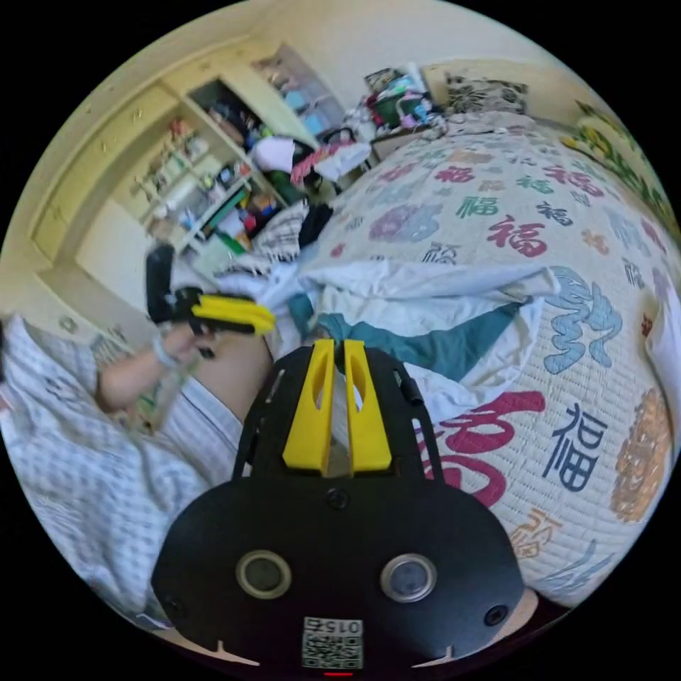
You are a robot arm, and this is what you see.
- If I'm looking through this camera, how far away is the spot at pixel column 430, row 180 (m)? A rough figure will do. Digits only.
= 0.48
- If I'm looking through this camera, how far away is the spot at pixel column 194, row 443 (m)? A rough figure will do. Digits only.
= 0.28
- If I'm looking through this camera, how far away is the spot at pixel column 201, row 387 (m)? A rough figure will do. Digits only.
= 0.36
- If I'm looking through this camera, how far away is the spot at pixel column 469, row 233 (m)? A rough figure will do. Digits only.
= 0.31
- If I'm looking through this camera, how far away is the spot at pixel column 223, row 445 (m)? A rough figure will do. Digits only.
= 0.30
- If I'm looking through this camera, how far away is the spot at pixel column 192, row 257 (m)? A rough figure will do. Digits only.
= 1.78
